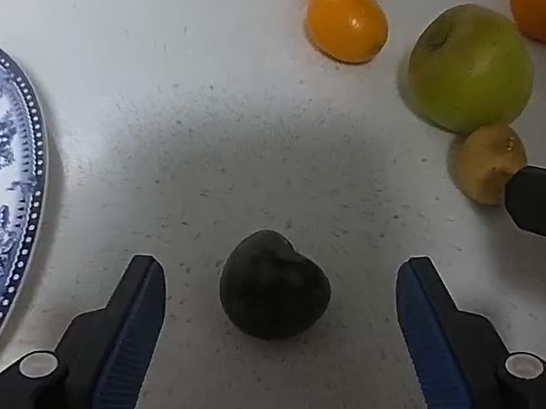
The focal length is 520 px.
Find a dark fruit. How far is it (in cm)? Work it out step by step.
Location: (276, 284)
Edge pixels: (229, 255), (311, 325)
Span in pixels = sqrt((311 - 229)^2 + (325 - 255)^2) = 108 px
Real span: about 2.9 cm
Distance from the camera = focal length * real span / span in pixels = 520 * 2.9 / 108 = 14.0 cm
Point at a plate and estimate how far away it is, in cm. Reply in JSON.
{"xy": [18, 104], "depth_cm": 18.0}
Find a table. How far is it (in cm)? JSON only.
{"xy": [203, 87], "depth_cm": 20.9}
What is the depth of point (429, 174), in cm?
18.3
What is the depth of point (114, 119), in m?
0.19
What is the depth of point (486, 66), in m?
0.17
